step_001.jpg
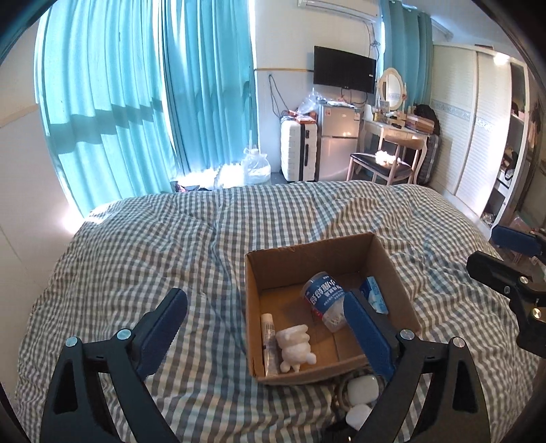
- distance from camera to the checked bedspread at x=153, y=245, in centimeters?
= 41.0
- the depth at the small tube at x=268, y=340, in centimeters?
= 29.7
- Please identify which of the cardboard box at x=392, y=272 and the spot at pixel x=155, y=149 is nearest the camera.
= cardboard box at x=392, y=272
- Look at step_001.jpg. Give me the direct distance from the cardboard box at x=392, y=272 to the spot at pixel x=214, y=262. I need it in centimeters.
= 33.5
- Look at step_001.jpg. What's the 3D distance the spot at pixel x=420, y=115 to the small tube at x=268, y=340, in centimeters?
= 285.4
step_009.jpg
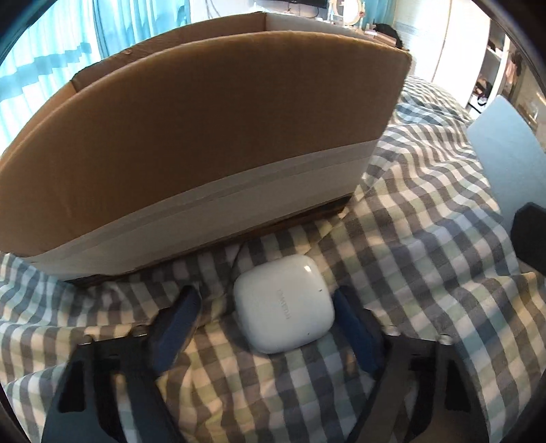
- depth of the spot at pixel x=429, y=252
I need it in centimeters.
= 8.8
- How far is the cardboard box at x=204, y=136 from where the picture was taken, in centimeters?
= 5.2
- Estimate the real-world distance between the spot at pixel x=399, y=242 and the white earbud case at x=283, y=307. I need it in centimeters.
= 7.4
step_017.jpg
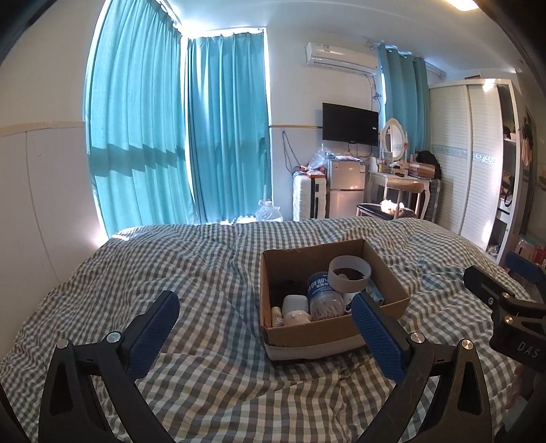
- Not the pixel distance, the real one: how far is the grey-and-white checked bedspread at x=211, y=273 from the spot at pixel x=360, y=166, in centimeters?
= 198.2
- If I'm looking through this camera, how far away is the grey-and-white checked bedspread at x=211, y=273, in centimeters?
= 46.6
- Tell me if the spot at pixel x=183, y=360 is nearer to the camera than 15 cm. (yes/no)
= no
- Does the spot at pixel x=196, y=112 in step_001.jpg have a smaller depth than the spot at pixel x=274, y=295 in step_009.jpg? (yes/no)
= no
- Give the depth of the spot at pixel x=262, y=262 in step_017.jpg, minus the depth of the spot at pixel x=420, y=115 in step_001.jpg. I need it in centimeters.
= -134.3
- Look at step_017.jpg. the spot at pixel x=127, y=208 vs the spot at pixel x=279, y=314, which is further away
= spot at pixel x=127, y=208
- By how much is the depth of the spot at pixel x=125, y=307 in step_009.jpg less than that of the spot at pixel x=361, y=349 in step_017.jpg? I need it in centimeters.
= 18.6
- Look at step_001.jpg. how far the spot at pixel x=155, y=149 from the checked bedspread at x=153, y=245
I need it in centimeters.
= 147.9
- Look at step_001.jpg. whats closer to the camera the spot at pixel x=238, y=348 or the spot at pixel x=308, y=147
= spot at pixel x=238, y=348
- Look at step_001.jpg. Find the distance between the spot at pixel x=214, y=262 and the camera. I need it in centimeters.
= 42.8
